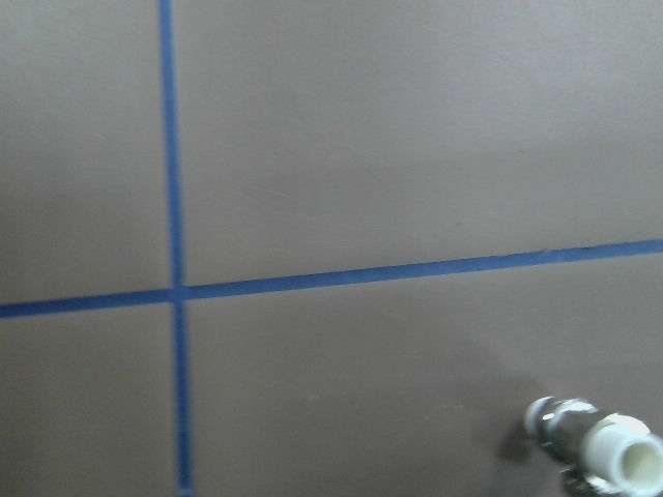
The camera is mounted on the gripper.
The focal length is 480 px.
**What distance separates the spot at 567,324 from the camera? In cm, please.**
~34.8 centimeters

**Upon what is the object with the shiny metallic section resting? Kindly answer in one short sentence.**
It appears to be resting on the greyish-brown surface marked with blue lines.

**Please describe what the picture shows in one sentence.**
The picture shows a slightly blurred view of a plain greyish-brown surface crossed by two blue lines, with a white and metallic cylindrical object near the lower right corner.

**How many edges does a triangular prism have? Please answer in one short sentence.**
A triangular prism has nine edges.

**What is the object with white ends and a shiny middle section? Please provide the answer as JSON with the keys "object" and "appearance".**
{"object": "cylindrical fitting or part of uncertain type", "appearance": "white ends with a shiny metallic middle"}

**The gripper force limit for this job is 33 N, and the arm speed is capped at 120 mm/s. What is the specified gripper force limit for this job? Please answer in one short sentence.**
The gripper force limit is 33 N.

